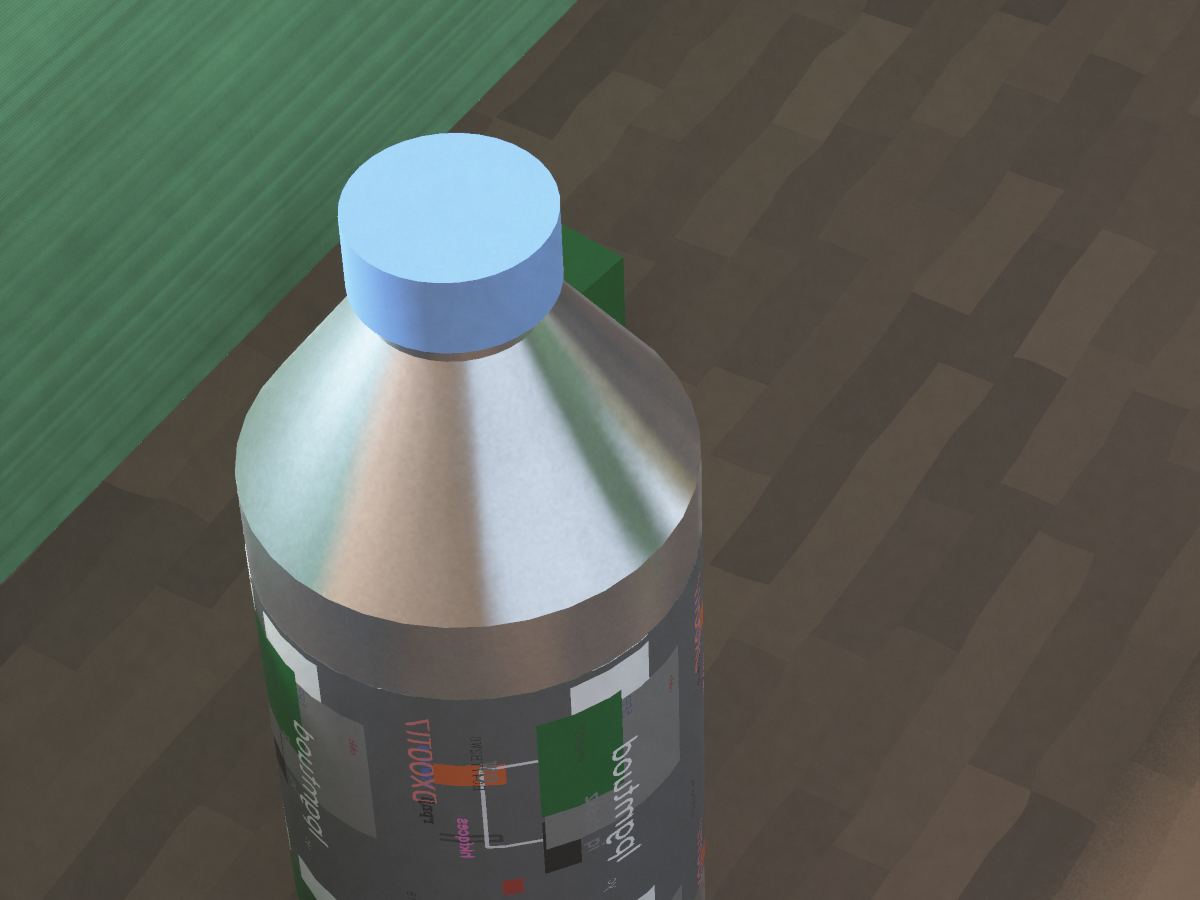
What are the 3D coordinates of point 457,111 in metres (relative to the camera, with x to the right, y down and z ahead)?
(-0.029, -0.070, 0.720)

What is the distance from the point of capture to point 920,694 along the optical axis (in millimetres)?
613

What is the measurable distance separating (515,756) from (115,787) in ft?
0.405

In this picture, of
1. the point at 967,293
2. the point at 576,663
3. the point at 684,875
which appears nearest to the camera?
the point at 576,663

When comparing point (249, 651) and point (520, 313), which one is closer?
point (520, 313)

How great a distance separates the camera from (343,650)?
494 mm

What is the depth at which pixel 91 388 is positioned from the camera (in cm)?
63.8

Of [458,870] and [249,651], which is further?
[249,651]

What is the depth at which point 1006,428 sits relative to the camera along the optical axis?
0.658 meters

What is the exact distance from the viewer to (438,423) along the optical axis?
477mm

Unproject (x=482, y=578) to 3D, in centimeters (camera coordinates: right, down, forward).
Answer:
(-1.6, 1.8, 48.1)

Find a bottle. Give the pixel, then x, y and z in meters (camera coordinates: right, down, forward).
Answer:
(477, 560), at (-0.017, 0.015, 0.481)

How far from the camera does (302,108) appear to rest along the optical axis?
2.184ft

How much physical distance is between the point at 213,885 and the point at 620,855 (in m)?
0.090

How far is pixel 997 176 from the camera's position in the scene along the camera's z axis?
0.706 meters

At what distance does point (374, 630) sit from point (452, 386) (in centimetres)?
3.7

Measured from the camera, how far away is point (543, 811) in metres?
0.515

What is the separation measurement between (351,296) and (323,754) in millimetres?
78
